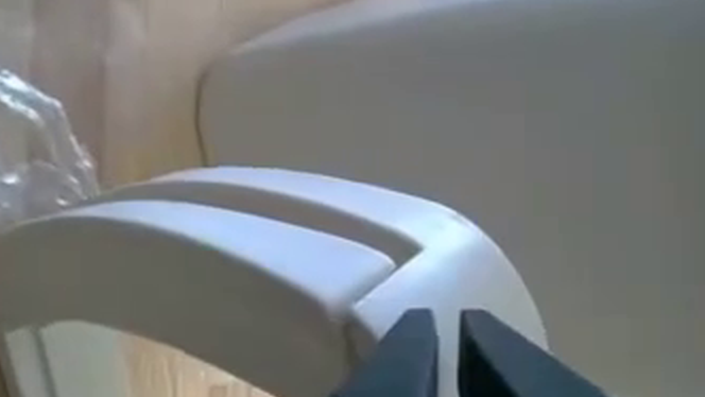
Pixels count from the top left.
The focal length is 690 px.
Query: Is it the point at [345, 134] or the point at [597, 194] that's farther from the camera?
Result: The point at [345, 134].
Query: I'd like the distance from the camera to the point at [614, 26].
Result: 8.2 inches.
Query: Which object lies further away from the lens, the point at [366, 268] or the point at [689, 389]?
Result: The point at [689, 389].
Query: What depth would a depth sensor at the camera report for the point at [578, 213]?
Result: 8.9 inches.
Query: Tell me if the point at [194, 52] is beyond 24 inches from the camera.
Result: No.
Query: How far off is the point at [578, 213] from the point at [345, 134]?
Result: 3.7 inches.
Query: how far is it the point at [194, 52] to the point at [614, 26]
Result: 7.0 inches.
